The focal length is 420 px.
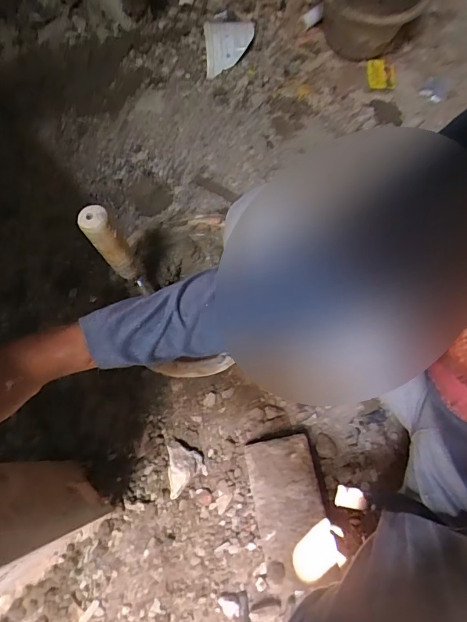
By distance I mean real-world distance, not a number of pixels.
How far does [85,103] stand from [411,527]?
42.33 inches

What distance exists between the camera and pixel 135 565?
0.653 metres

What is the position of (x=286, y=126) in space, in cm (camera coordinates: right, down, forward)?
(12.0, -42.1, 96.5)

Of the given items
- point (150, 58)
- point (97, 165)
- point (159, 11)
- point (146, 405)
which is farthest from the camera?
point (159, 11)

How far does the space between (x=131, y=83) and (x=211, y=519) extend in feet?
3.147

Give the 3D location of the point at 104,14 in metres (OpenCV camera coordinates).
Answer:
(-0.334, -0.772, 1.101)

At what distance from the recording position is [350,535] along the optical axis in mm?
665

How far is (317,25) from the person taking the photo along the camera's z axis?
1.053 metres

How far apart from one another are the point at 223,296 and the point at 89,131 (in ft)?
2.482

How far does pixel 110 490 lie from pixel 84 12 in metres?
1.134

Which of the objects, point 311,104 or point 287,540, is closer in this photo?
point 287,540

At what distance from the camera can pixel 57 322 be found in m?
0.745

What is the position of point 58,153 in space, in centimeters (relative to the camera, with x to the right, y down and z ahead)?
(-37.7, -34.1, 91.5)

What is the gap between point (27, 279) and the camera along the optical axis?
0.808 m

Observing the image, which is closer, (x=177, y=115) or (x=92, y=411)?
(x=92, y=411)

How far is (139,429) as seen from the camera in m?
0.726

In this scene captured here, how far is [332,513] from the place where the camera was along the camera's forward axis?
0.687 meters

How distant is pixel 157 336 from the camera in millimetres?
368

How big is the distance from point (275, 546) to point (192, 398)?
0.863ft

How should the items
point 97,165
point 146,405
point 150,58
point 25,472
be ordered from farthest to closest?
point 150,58 → point 97,165 → point 146,405 → point 25,472

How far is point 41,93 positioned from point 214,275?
0.859 metres

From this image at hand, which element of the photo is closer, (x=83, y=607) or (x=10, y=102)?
(x=83, y=607)

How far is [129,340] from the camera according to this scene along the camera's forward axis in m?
0.359
